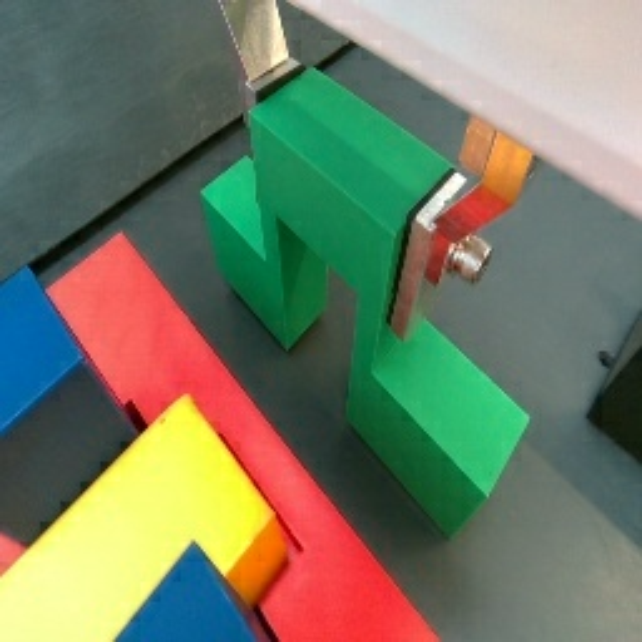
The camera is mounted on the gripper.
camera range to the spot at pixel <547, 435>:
0.183 metres
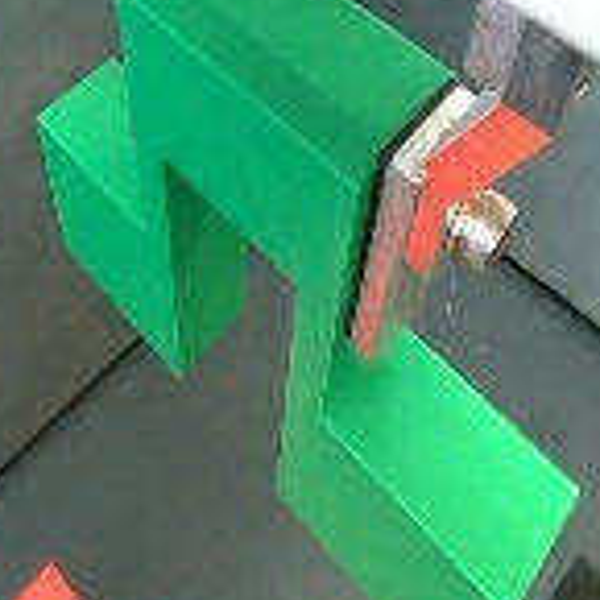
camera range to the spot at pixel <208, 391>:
0.433 metres
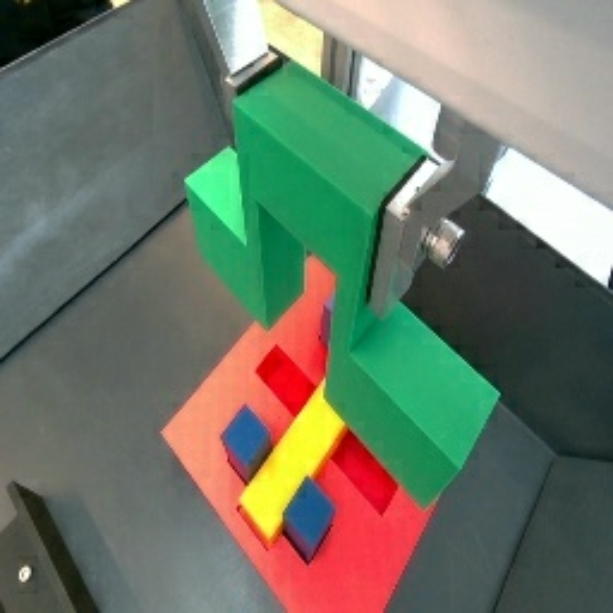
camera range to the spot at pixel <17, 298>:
0.456 metres
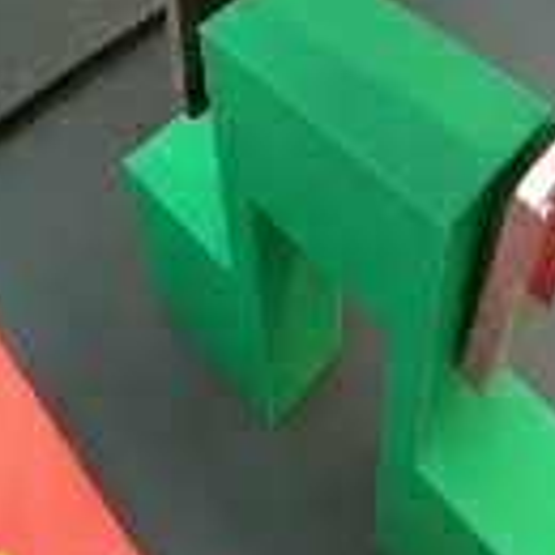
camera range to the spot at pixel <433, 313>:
0.114 metres
